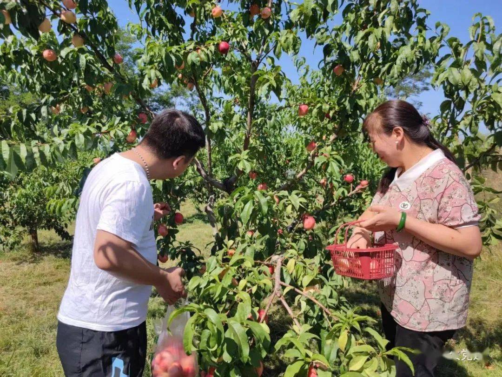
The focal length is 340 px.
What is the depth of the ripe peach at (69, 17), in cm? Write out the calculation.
Edges: (60, 17), (76, 17)
Actual span ≈ 9.3 cm
Span in the image = 76 - 60 = 16 px
Depth = focal length · actual span / span in the image = 340 · 9.3 / 16 = 197.6 cm
